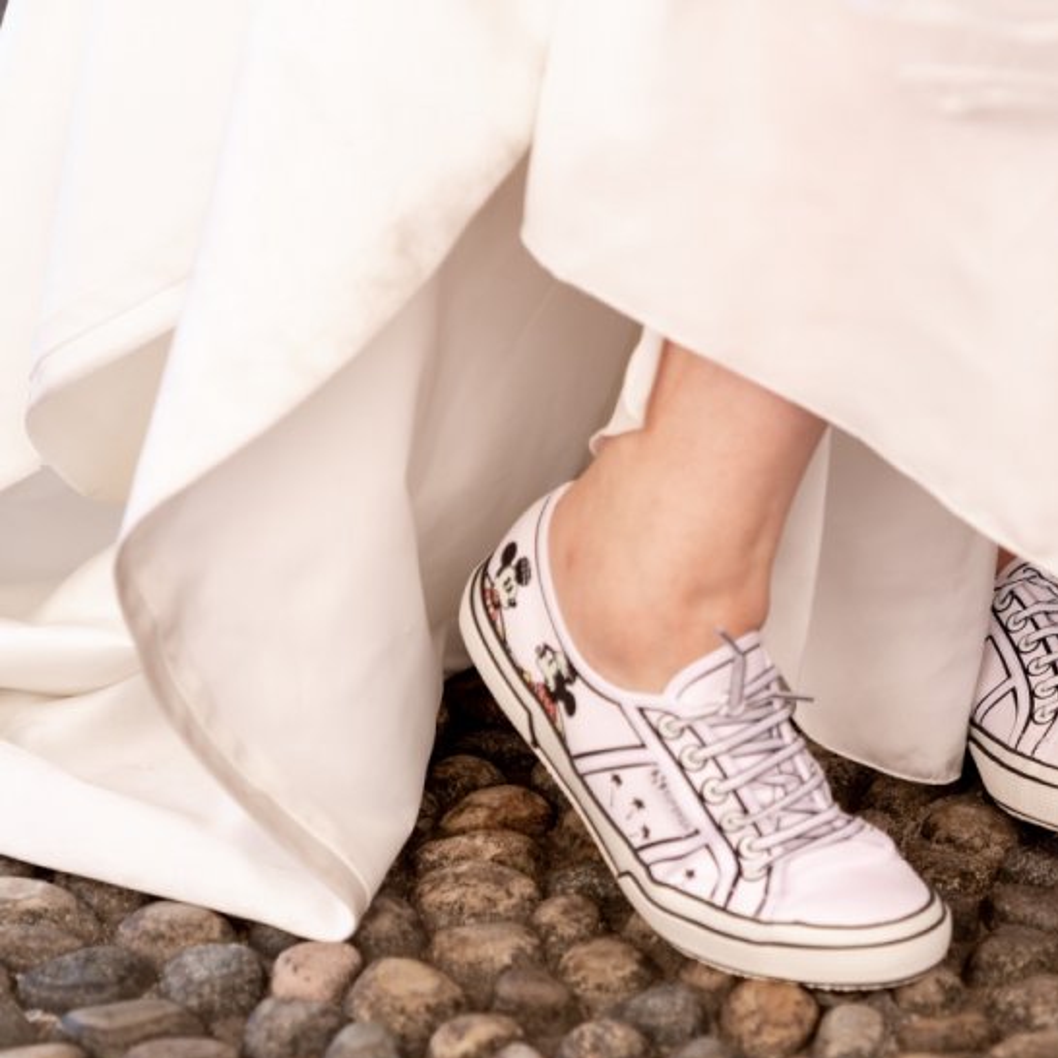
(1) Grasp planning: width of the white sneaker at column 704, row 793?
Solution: about 0.10 meters
